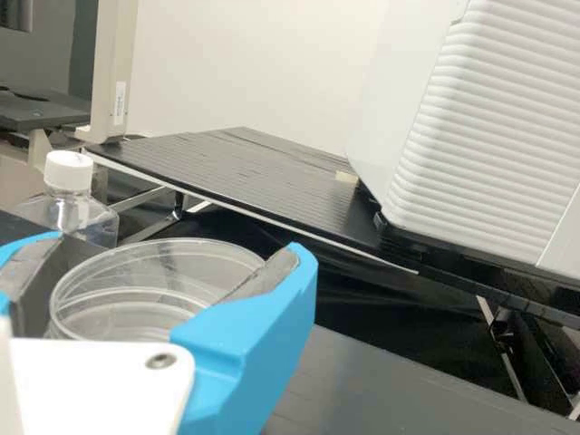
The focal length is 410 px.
<question>Which sits closer to the camera, the surface at 323,154 or the surface at 468,207, in this frame?
(A) the surface at 323,154
(B) the surface at 468,207</question>
<answer>(B)</answer>
<question>Which sits closer to the camera, the surface at 264,223 or the surface at 60,140, in this frame?
(A) the surface at 60,140
(B) the surface at 264,223</question>
<answer>(A)</answer>
<question>Which sits closer to the camera, the surface at 107,28 or the surface at 229,31, in this frame?
(A) the surface at 107,28
(B) the surface at 229,31</question>
<answer>(A)</answer>
<question>The surface at 417,288 — depth?
(A) 55 in
(B) 96 in
(C) 32 in
(D) 165 in</question>
<answer>(C)</answer>
<question>In the actual world, the surface at 323,154 is how far from the surface at 264,223?
(A) 5 in
(B) 4 in
(C) 7 in
(D) 10 in</question>
<answer>(D)</answer>
